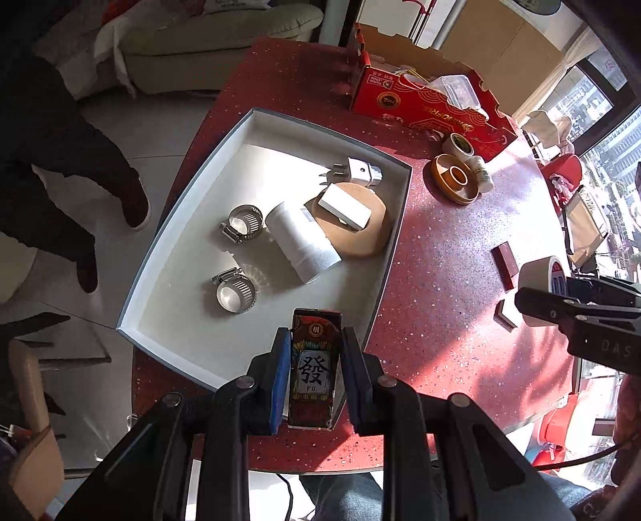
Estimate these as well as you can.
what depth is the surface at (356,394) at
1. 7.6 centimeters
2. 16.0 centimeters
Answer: 1.
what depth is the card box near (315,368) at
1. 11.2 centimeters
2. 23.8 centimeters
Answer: 1.
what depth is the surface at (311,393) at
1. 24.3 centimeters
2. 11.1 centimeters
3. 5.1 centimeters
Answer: 2.
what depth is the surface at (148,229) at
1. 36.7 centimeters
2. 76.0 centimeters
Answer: 2.
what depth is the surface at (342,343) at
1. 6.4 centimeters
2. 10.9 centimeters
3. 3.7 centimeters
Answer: 2.
